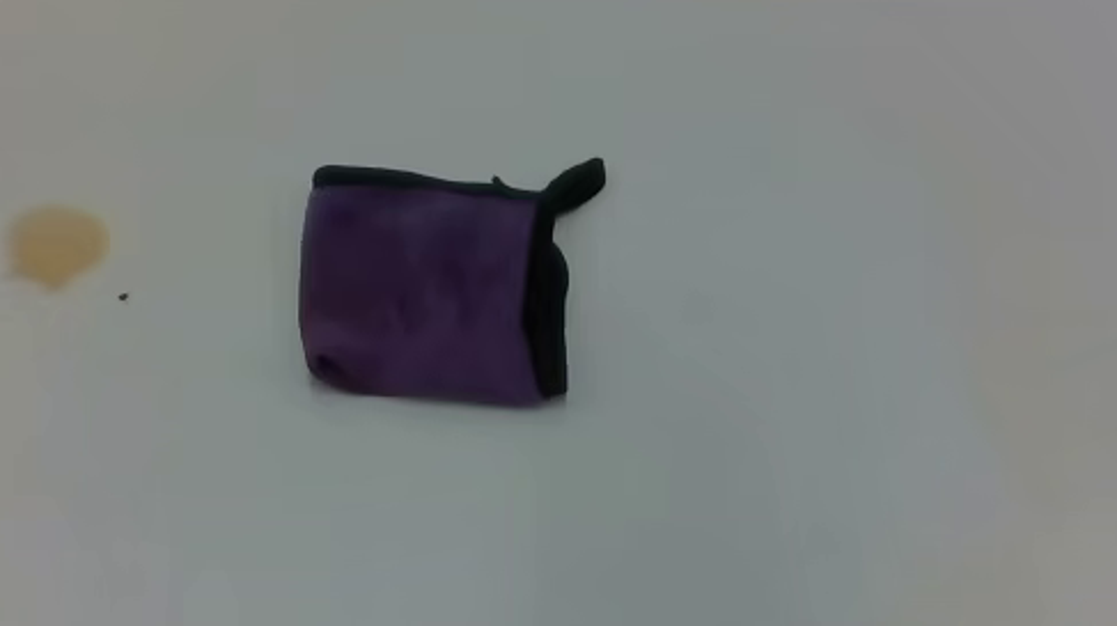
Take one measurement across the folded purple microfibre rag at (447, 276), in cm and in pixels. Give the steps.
Actual size ~ 11.0 cm
Endpoints: (302, 269), (568, 283)
Size in the image = sqrt((568 - 302)**2 + (283 - 269)**2) = 266 px
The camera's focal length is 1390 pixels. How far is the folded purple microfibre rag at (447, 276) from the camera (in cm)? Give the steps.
Distance from the camera = focal length * actual size / size in the image = 1390 * 11.0 / 266 = 57.5 cm
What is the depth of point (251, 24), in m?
0.676
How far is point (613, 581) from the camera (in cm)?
52.8
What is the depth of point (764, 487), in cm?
55.1
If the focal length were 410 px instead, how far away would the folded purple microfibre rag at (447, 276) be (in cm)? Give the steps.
Distance from the camera = focal length * actual size / size in the image = 410 * 11.0 / 266 = 17.0 cm
